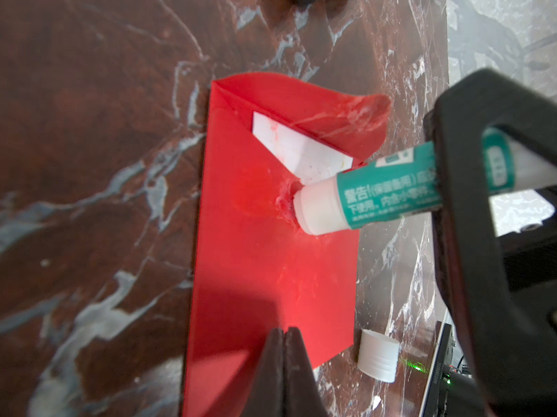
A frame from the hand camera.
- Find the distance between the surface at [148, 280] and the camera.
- Somewhere near 0.065 m.
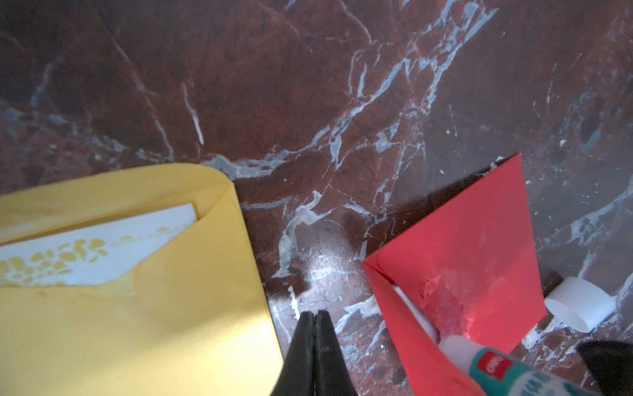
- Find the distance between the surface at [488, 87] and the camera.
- Somewhere near 0.111 m.
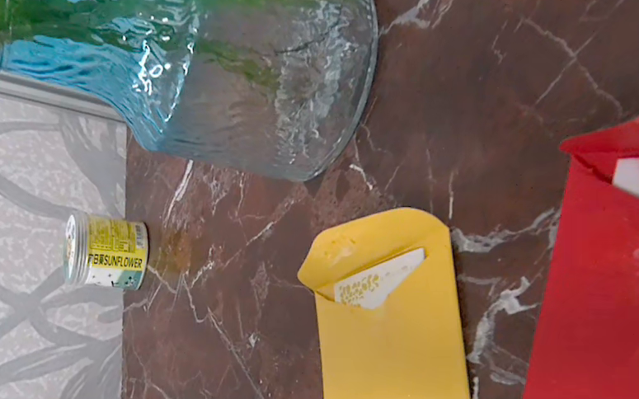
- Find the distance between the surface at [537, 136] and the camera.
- Somewhere near 0.248 m.
